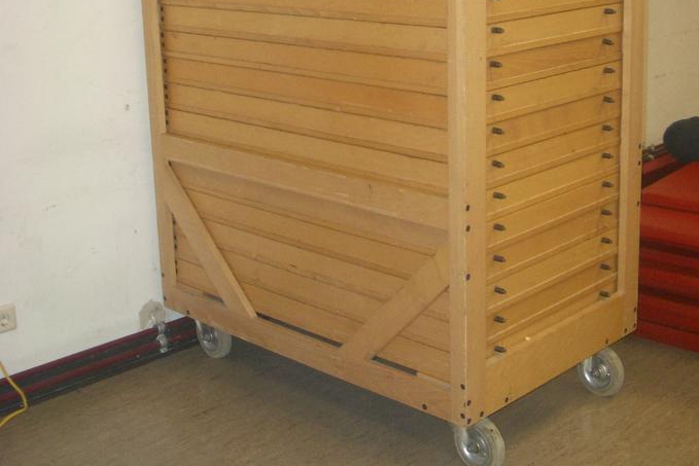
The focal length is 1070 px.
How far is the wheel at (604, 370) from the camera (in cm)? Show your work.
Edge pixels: (594, 354), (613, 395)
Physical span ≈ 13.6 cm
Apparent span = √((613 - 594)² + (395 - 354)²) = 45 px
Depth = focal length · physical span / apparent span = 1070 · 13.6 / 45 = 323.4 cm
